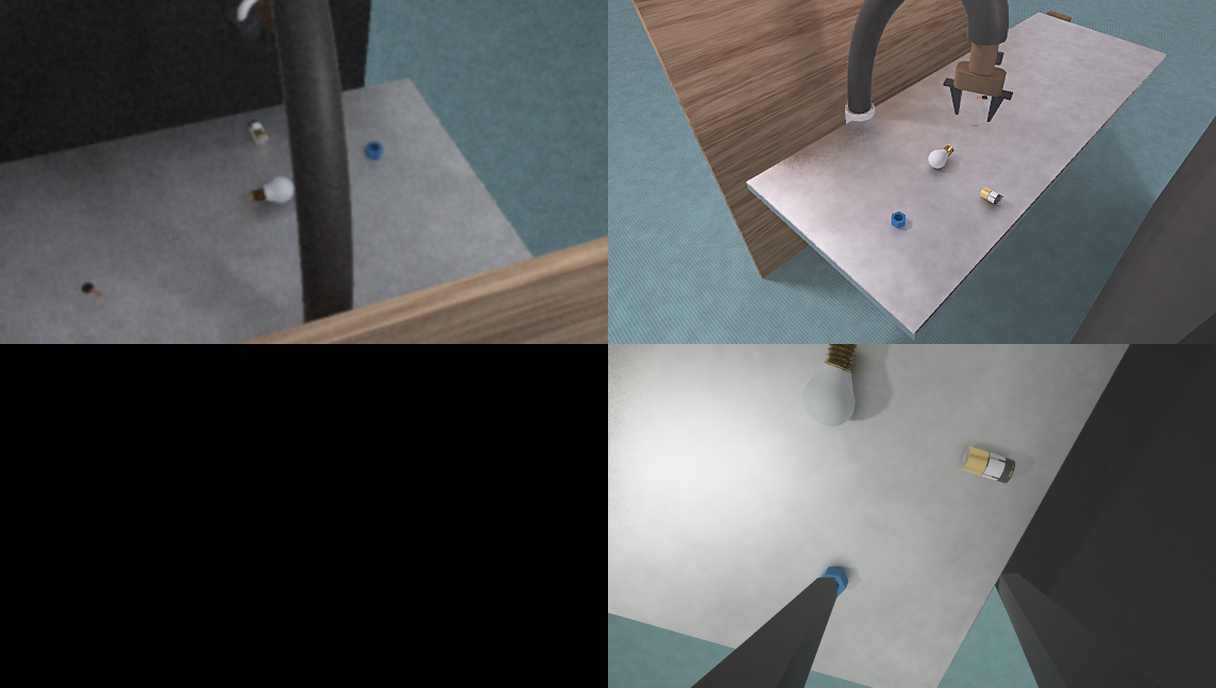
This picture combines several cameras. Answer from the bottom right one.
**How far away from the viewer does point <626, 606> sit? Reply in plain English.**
0.392 m from the camera.

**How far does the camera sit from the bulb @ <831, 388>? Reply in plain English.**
Depth: 0.255 m.

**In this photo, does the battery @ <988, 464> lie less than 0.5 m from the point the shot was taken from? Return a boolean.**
True

